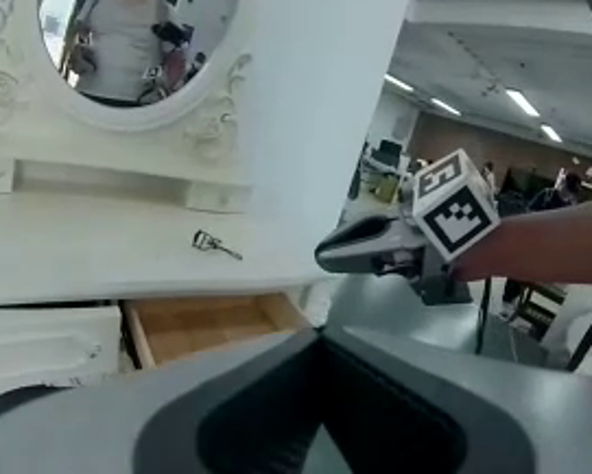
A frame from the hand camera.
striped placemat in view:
NO.
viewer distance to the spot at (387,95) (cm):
449
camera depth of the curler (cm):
70
